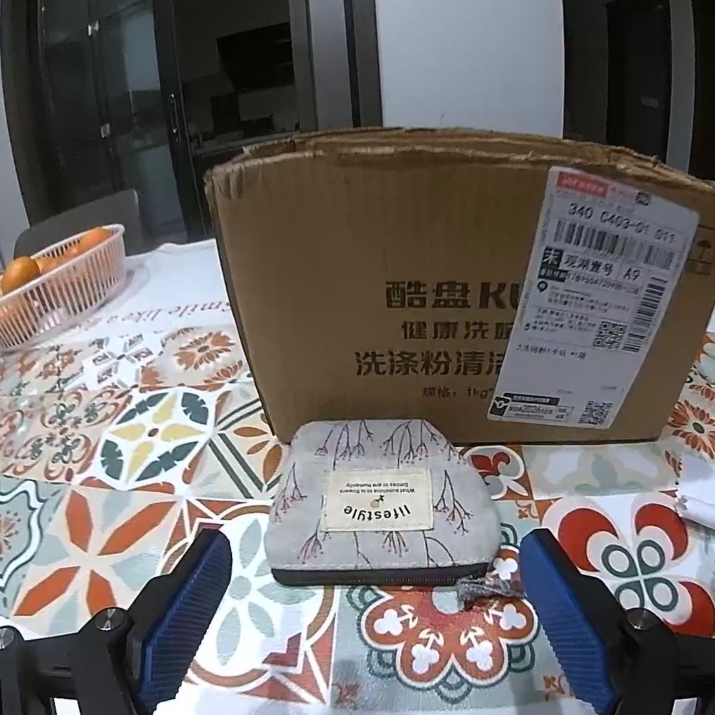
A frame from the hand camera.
Which object is larger in real-world size, the cardboard box at (336, 228) or the grey printed fabric pouch?
the cardboard box
Does the patterned tile-print cover at (42, 479) lie closer to the camera than the cardboard box at (336, 228), or farther from it?
farther
in the photo, does the patterned tile-print cover at (42, 479) have to go down or up to get to the cardboard box at (336, 228)?
up
From the camera's view, to reach the cardboard box at (336, 228), which way must the patterned tile-print cover at (42, 479) travel horizontally?
right
Keeping the cardboard box at (336, 228) where it is, which way must the white slatted basket at (57, 299) be moved to reach it, right or left?
right
